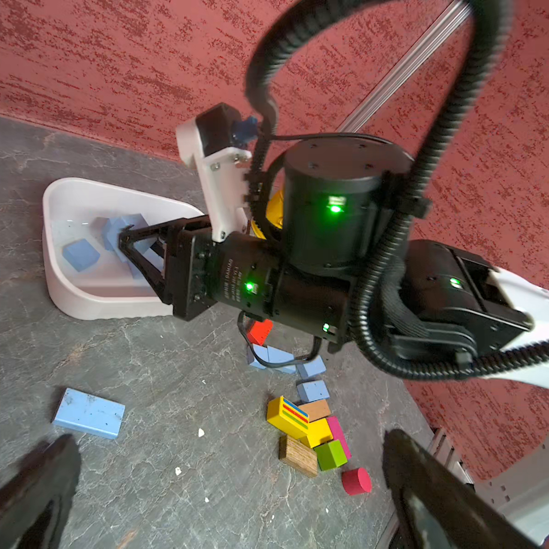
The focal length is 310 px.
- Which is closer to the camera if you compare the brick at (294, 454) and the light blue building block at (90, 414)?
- The light blue building block
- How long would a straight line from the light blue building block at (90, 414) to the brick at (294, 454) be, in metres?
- About 0.276 m
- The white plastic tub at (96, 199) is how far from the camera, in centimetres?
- About 40.3 cm
